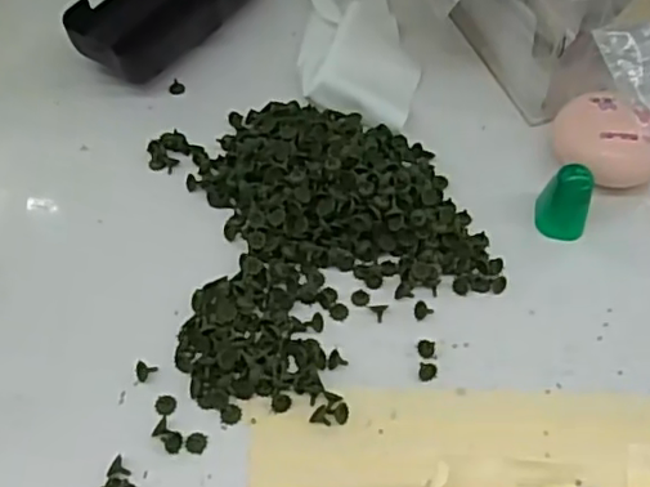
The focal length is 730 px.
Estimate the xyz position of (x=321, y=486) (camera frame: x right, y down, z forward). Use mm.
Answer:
(-1, 80, 241)

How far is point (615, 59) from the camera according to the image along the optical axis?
0.288 metres

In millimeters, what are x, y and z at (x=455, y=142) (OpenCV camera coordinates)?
(59, -46, 330)

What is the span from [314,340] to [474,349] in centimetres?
6.0

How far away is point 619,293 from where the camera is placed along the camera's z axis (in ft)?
0.934

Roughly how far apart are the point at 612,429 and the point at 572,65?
0.557ft

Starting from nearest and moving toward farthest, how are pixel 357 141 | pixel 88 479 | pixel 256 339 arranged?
pixel 88 479 → pixel 256 339 → pixel 357 141

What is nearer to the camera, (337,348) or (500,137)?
(337,348)

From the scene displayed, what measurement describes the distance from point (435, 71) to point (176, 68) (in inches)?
4.93

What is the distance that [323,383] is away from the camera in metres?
0.260

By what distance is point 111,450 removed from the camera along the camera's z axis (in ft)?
0.808

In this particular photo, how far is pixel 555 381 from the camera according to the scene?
263 mm

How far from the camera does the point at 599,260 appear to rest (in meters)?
0.293

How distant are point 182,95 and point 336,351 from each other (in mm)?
152

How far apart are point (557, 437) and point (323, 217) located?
119mm

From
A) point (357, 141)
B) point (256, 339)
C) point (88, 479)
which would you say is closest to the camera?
point (88, 479)

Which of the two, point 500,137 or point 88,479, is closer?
point 88,479

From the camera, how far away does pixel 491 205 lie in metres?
0.310

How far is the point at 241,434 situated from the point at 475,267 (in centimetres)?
11.0

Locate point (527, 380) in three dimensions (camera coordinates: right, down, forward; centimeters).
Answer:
(7.4, 5.0, 26.4)

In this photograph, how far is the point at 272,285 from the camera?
0.920 feet

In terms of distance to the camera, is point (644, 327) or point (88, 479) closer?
point (88, 479)

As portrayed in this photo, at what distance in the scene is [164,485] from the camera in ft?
0.794
